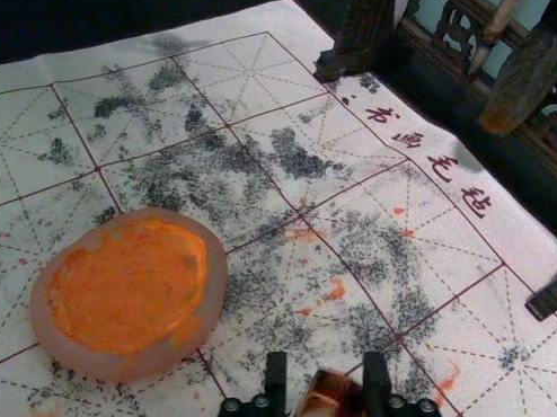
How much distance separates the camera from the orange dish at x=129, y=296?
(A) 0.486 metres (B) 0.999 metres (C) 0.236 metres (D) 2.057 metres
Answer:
(C)
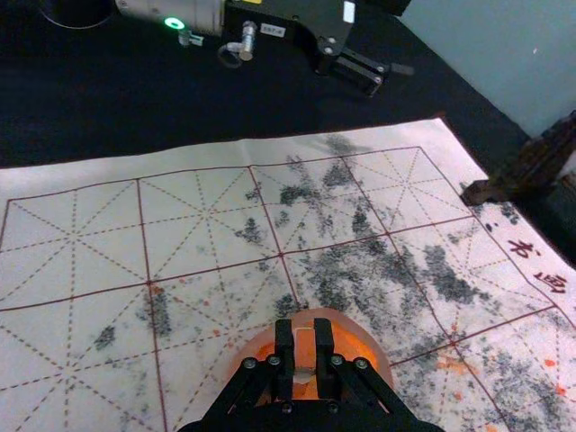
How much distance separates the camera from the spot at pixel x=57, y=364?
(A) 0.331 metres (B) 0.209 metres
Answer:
(B)
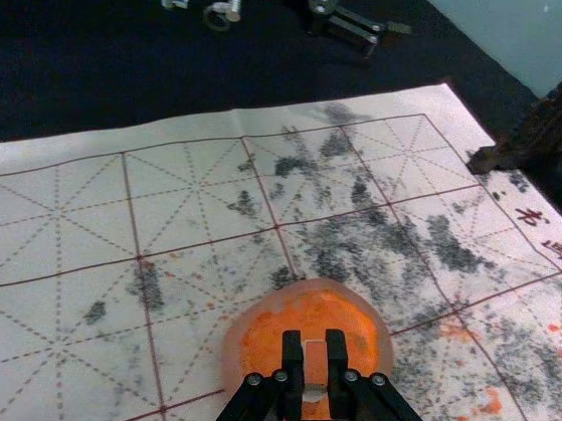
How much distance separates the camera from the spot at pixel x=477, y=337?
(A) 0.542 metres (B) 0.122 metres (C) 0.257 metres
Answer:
(C)
